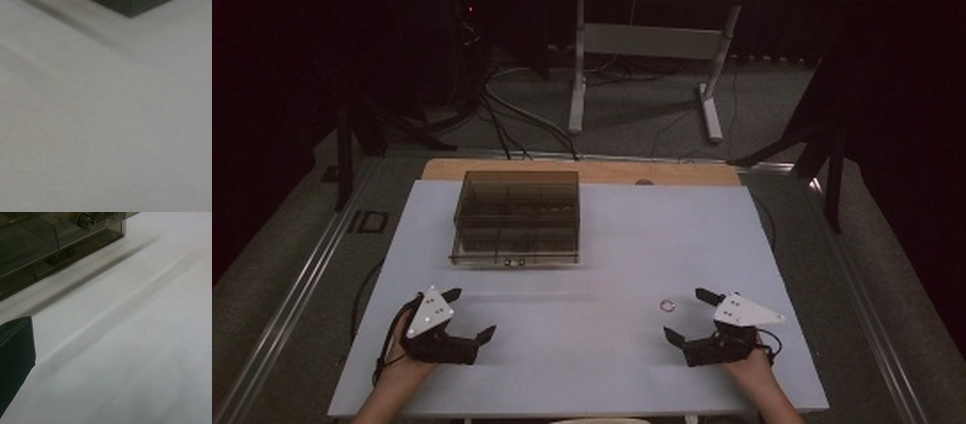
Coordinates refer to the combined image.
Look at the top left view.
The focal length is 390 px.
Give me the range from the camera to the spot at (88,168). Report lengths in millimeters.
197 mm

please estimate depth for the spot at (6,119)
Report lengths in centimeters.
22.6 cm

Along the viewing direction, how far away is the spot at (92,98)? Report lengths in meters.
0.243 m

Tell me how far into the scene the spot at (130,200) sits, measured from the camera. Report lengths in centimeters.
18.0 cm

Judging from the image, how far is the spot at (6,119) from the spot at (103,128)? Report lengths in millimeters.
56 mm

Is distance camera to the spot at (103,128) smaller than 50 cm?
yes

